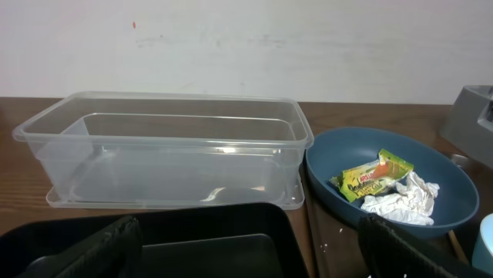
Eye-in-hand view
**Question:** The light blue bowl at (480, 262) doesn't move. Which way, right or left, does the black tray at (228, 240) need to travel in the image to reach it?
**Answer:** right

**Question:** To move toward the black tray at (228, 240), should the gripper go up or down in the image?
**Answer:** down

**Question:** Quick one: down or up in the image to get the gripper clear of the light blue bowl at (480, 262)?
**Answer:** up

